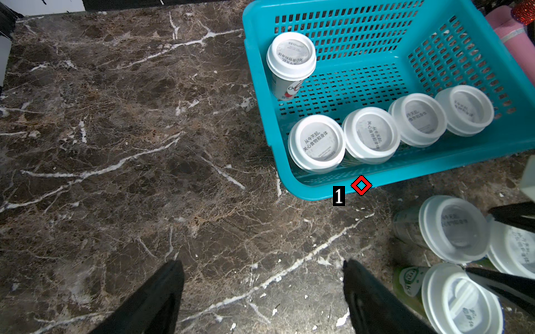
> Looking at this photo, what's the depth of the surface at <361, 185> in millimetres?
Looks like 191 millimetres.
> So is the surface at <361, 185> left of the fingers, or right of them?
Right.
